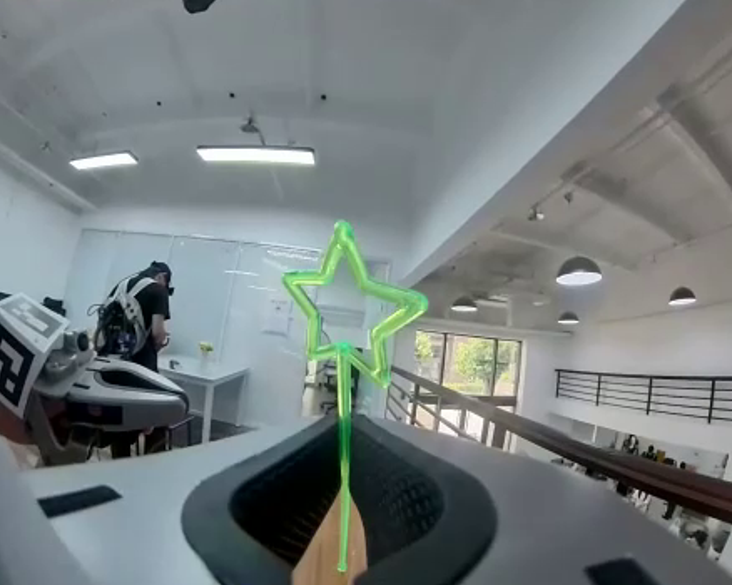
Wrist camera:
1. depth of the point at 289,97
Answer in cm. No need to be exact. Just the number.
228
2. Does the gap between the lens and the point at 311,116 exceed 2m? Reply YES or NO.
YES
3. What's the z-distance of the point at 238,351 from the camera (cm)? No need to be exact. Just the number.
283
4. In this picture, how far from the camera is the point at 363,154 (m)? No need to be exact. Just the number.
2.96
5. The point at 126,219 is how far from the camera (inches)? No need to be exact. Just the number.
115
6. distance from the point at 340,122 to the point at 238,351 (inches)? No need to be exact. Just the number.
118
